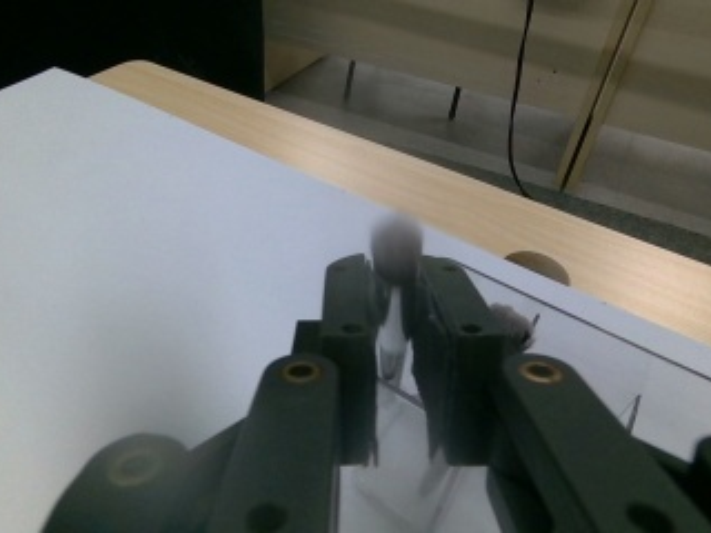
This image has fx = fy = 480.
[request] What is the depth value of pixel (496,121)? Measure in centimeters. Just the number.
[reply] 181
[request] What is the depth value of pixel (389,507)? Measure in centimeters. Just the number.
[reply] 22
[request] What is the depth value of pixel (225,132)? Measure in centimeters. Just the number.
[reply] 48
